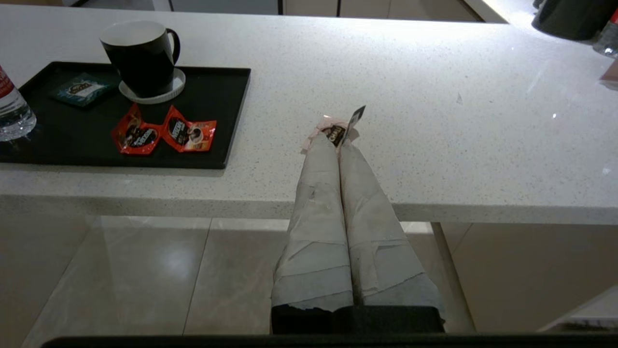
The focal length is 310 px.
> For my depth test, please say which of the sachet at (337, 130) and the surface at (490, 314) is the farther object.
The surface at (490, 314) sits farther back.
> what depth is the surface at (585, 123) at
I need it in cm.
It's roughly 50.0 cm from the lens.
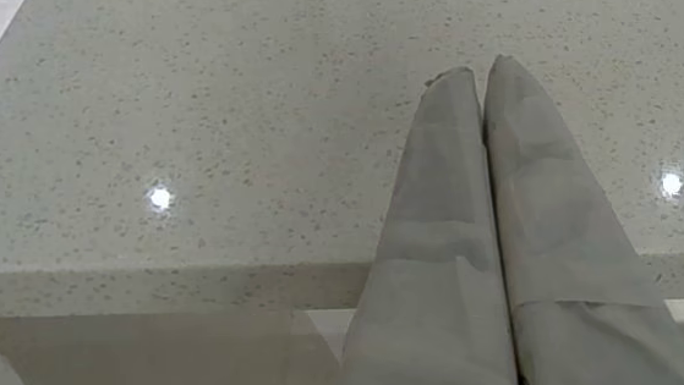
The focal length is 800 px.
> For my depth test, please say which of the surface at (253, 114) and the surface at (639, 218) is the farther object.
The surface at (253, 114) sits farther back.
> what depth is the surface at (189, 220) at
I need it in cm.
It's roughly 40.1 cm from the lens.
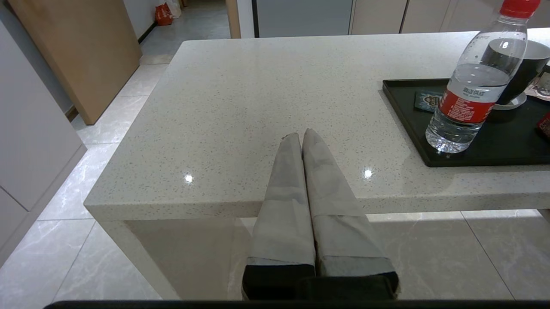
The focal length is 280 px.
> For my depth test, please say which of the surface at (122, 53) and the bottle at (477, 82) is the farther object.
The surface at (122, 53) sits farther back.
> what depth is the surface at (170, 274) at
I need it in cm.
It's roughly 55.7 cm from the lens.
